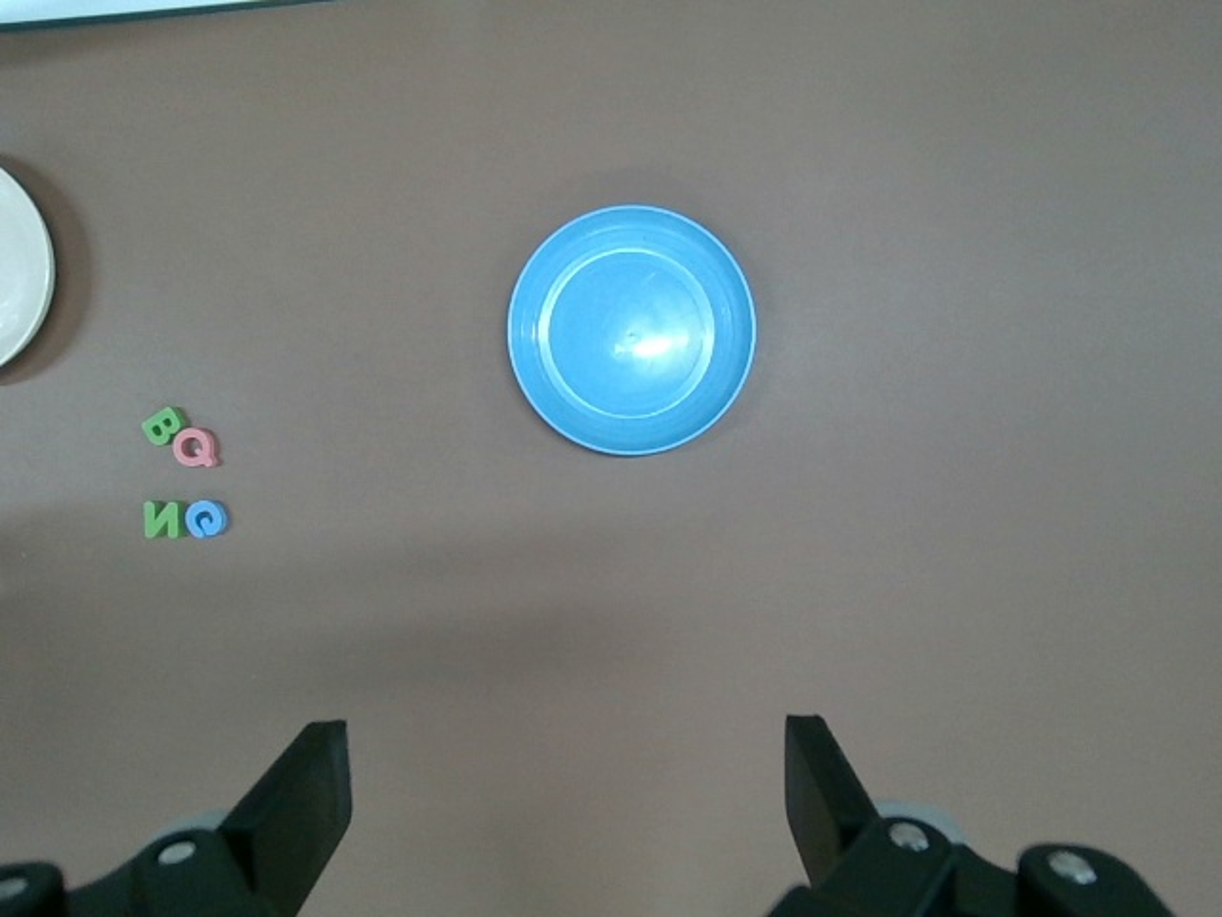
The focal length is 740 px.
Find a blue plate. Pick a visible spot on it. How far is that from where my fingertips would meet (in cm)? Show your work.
Where the fingertips would meet: pixel (567, 730), depth ≈ 16.4 cm
Blue plate: pixel (631, 306), depth ≈ 60.2 cm
Forward = object depth − fingertip depth = 60.2 − 16.4 = 43.8 cm
Right of the fingertips ≈ 2.3 cm
Down from the fingertips ≈ -18.6 cm
Straight-line distance = √(forward² + right² + down²) = √(43.8² + 2.3² + (-18.6)²) = 47.6 cm
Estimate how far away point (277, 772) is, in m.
0.125
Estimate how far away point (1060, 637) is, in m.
0.612
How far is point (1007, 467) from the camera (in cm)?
60.7
